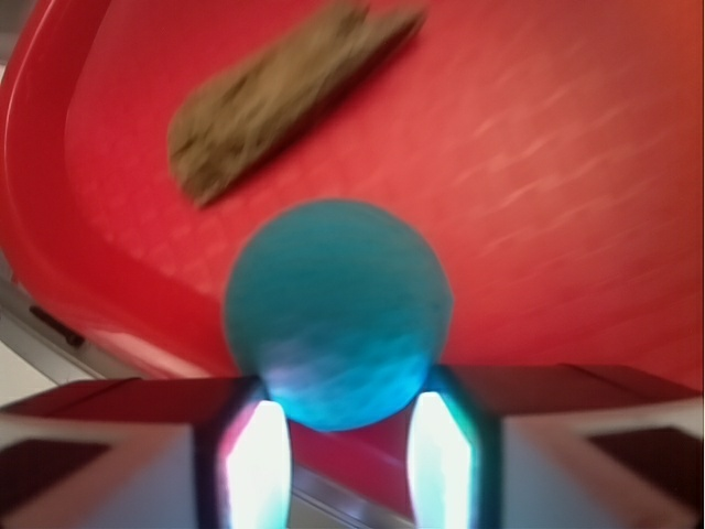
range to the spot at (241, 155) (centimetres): 8.4
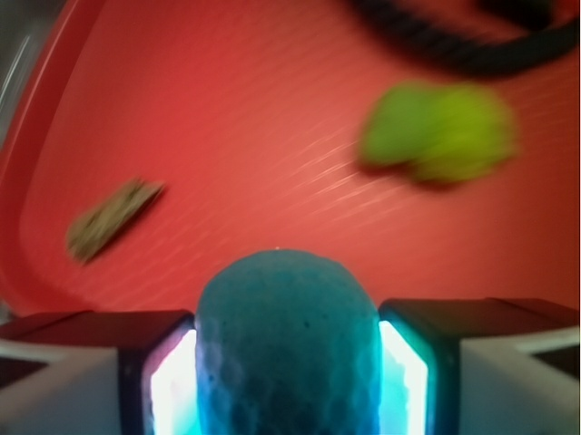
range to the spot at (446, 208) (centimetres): 15.5
